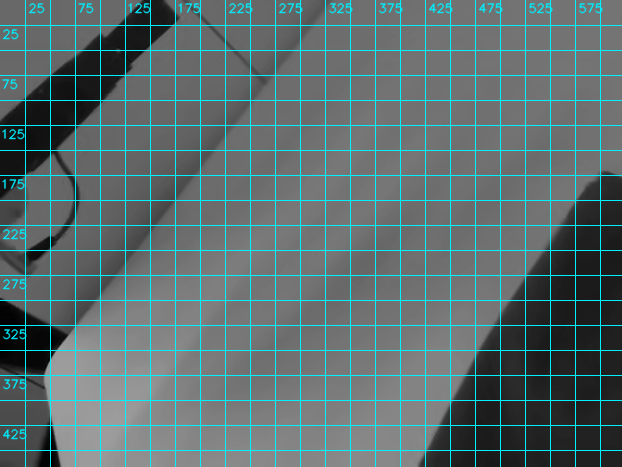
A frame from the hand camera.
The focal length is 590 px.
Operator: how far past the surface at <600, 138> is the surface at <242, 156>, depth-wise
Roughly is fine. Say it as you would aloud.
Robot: thirty-three centimetres
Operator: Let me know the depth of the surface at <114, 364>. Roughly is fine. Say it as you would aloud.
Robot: fifty-seven centimetres
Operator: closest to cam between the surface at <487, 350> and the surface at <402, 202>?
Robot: the surface at <487, 350>
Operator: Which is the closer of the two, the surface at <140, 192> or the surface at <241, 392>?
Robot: the surface at <241, 392>
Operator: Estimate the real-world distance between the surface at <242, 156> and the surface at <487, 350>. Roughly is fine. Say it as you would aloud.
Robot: forty-five centimetres
